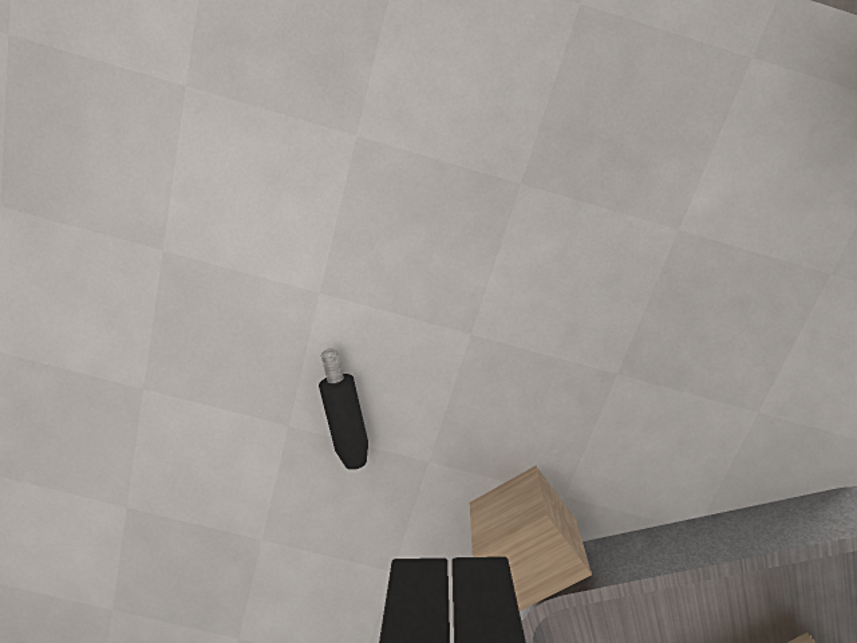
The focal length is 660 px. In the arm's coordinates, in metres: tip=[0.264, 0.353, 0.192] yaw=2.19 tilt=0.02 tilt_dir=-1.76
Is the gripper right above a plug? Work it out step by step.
Plug: at (343, 413)
Spot straight below the gripper: (448, 360)
Error right in the image ≈ -0.035 m
Error up in the image ≈ -0.012 m
Image right, in the arm's axes = (cos(yaw), sin(yaw)) = (cos(2.19), sin(2.19)) = (-0.580, 0.814)
Image up, in the arm's axes = (-sin(yaw), cos(yaw)) = (-0.814, -0.580)
Move = error right · image right + error up · image up = -0.035 · (-0.580, 0.814) + (-0.012) · (-0.814, -0.580) = (0.030, -0.022) m
Goal = tip + move = (0.264, 0.353) + (0.030, -0.022) = (0.294, 0.331) m
Distance to move = √(0.030² + (-0.022)²) = 0.037 m
Lined up (within 0.02 m)? 0.037 ≥ 0.02, so no
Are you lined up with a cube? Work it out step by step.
Cube: at (529, 536)
Spot straight below the gripper: (448, 360)
Error right in the image ≈ 0.024 m
Error up in the image ≈ -0.049 m
Image right, in the arm's axes = (cos(yaw), sin(yaw)) = (cos(2.19), sin(2.19)) = (-0.580, 0.814)
Image up, in the arm's axes = (-sin(yaw), cos(yaw)) = (-0.814, -0.580)
Move = error right · image right + error up · image up = 0.024 · (-0.580, 0.814) + (-0.049) · (-0.814, -0.580) = (0.026, 0.048) m
Goal = tip + move = (0.264, 0.353) + (0.026, 0.048) = (0.290, 0.401) m
Distance to move = √(0.026² + 0.048²) = 0.055 m
Lined up (within 0.02 m)? 0.055 ≥ 0.02, so no
